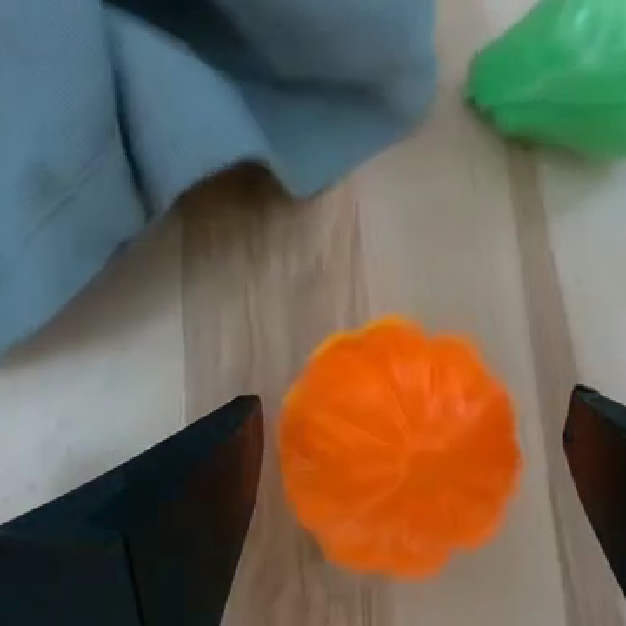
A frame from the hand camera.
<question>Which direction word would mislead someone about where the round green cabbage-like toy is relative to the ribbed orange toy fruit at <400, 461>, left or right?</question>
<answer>Left.</answer>
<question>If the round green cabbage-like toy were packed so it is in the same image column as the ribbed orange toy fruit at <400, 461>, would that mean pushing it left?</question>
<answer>Yes.</answer>
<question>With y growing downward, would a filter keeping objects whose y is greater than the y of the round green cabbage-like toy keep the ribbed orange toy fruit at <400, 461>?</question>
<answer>Yes.</answer>
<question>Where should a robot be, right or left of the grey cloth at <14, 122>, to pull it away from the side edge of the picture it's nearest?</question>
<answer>Right.</answer>
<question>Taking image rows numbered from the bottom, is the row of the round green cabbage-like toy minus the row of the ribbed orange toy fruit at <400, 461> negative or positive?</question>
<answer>Positive.</answer>
